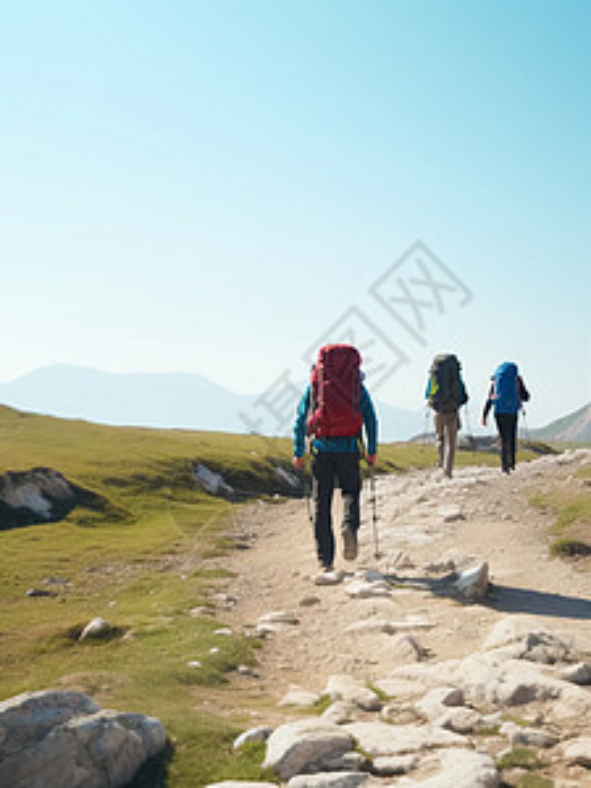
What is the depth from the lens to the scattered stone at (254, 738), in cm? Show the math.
Opposite edges: (232, 743), (272, 730)
True size parallel to the image plane ≈ 41.9 cm
Apparent size = √((272 - 232)² + (743 - 730)²) = 42 px
Focal length ≈ 630 px
Distance from the camera = focal length × true size / apparent size = 630 × 41.9 / 42 = 628.5 cm
